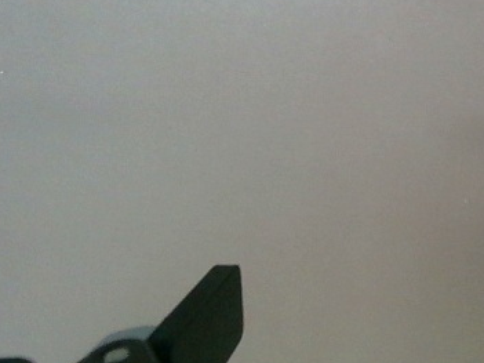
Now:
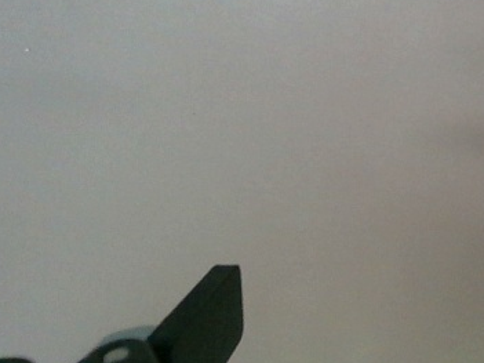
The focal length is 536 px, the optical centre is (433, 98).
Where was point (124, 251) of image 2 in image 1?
[107, 267]
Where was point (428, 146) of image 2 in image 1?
[401, 150]
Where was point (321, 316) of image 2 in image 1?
[305, 323]
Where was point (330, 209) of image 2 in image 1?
[308, 216]
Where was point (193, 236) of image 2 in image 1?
[174, 249]
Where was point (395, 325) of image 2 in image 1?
[378, 329]
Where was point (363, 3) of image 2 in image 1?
[329, 11]
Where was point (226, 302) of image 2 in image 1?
on the gripper
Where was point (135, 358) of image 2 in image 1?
on the gripper
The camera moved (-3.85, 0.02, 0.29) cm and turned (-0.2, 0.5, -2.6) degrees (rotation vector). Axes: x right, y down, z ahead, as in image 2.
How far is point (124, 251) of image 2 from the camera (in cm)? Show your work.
Same point in image 1: (107, 267)
Lens distortion: small
Corrected for the turn = (107, 267) rotated by (0.2, -0.5, 2.6) degrees = (94, 251)
Parallax in x = 94 - 124 = -30 px
Pixels from centre = 94 - 433 = -339 px
Depth = (focal length × move right - pixels from centre × move ahead) / parallax = (536 × (-3.85) - (-339) × 0.29) / (-30) = (-2063.6 - (-98.31)) / (-30) = -1965.29 / (-30) = 65.5 cm
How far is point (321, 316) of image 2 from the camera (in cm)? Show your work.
Same point in image 1: (305, 323)
Lens distortion: small
Corrected for the turn = (305, 323) rotated by (0.2, -0.5, 2.6) degrees = (290, 315)
Parallax in x = 290 - 321 = -31 px
Pixels from centre = 290 - 433 = -143 px
Depth = (focal length × move right - pixels from centre × move ahead) / parallax = (536 × (-3.85) - (-143) × 0.29) / (-31) = (-2063.6 - (-41.47)) / (-31) = -2022.13 / (-31) = 65.2 cm
